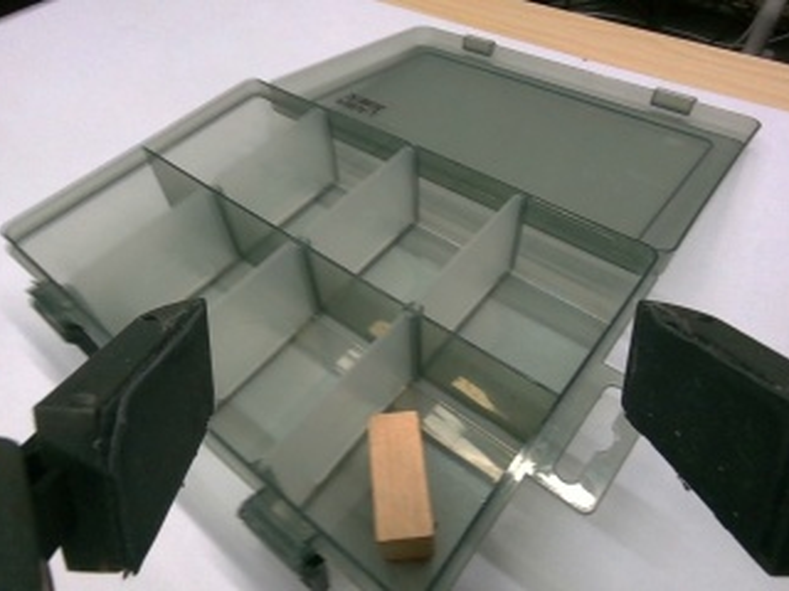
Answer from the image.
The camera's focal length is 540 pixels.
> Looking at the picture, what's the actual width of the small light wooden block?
14 mm
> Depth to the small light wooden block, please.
137 mm
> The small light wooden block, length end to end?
39 mm
